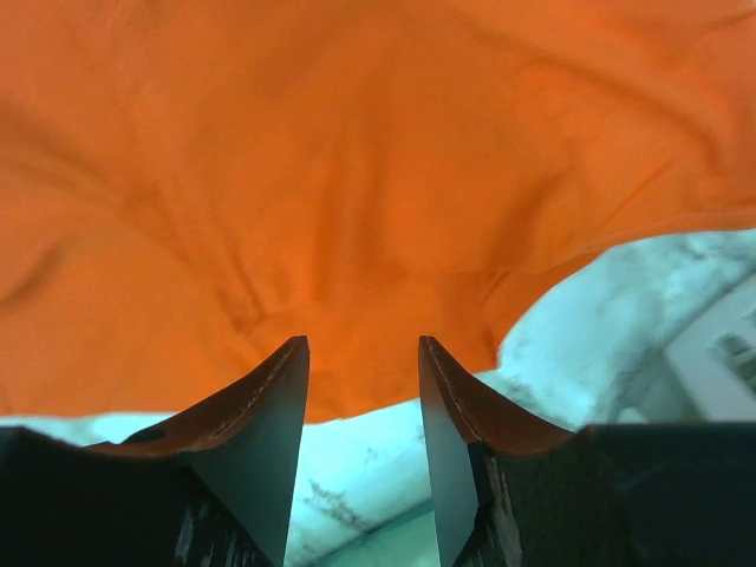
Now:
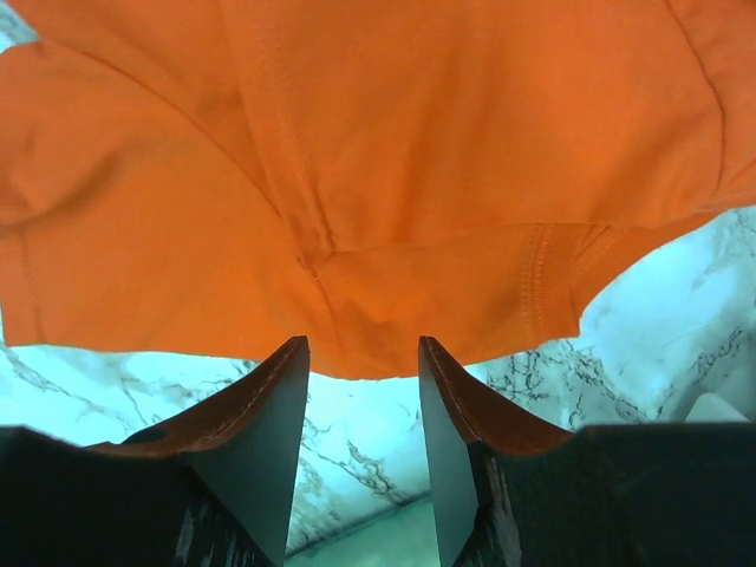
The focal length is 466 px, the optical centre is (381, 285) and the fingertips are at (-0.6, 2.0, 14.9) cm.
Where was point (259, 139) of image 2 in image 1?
[180, 226]
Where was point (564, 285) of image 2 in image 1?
[477, 325]
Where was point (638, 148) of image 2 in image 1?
[516, 204]
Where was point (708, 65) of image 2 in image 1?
[560, 132]
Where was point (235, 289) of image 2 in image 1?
[180, 354]
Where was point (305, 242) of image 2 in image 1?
[233, 310]
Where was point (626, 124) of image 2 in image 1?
[502, 185]
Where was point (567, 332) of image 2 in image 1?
[489, 365]
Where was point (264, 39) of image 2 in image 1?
[171, 141]
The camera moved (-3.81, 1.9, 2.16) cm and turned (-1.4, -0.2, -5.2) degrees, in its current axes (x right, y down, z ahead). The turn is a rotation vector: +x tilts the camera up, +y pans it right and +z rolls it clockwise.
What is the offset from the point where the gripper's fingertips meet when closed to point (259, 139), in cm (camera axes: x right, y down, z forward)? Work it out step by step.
Match in image 1: (180, 226)
Lens distortion: small
Corrected for the turn = (180, 226) rotated by (1.4, 0.2, 5.2) degrees = (188, 197)
Parallax in x = 188 - 259 = -71 px
Pixels from centre = 188 - 381 = -193 px
Depth = (focal length * move right - pixels from centre * move ahead) / parallax = (466 * (-3.81) - (-193) * 2.16) / (-71) = (-1775.46 - (-416.88)) / (-71) = -1358.58 / (-71) = 19.1 cm
Right of the camera = (x - centre x) * depth / focal length = (259 - 381) * 19.1 / 466 = -5.0 cm
Down from the camera = (y - centre y) * depth / focal length = (139 - 285) * 19.1 / 466 = -6.0 cm
Offset = (right, down, depth) - fingertips = (-5.0, -6.0, 19.1) - (-0.6, 2.0, 14.9) = (-4.4, -8.0, 4.2) cm
Would the fingertips close on that exact spot? no
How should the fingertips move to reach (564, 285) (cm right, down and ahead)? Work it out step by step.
Match in image 1: (477, 325)
Lens distortion: small
Corrected for the turn = (477, 325) rotated by (1.4, 0.2, 5.2) degrees = (475, 322)
Parallax in x = 475 - 564 = -89 px
Pixels from centre = 475 - 381 = 94 px
Depth = (focal length * move right - pixels from centre * move ahead) / parallax = (466 * (-3.81) - 94 * 2.16) / (-89) = (-1775.46 - 203.04) / (-89) = -1978.5 / (-89) = 22.2 cm
Right of the camera = (x - centre x) * depth / focal length = (564 - 381) * 22.2 / 466 = 8.7 cm
Down from the camera = (y - centre y) * depth / focal length = (285 - 285) * 22.2 / 466 = 0.0 cm
Offset = (right, down, depth) - fingertips = (8.7, 0.0, 22.2) - (-0.6, 2.0, 14.9) = (9.3, -2.0, 7.3) cm
Would the fingertips close on that exact spot? no
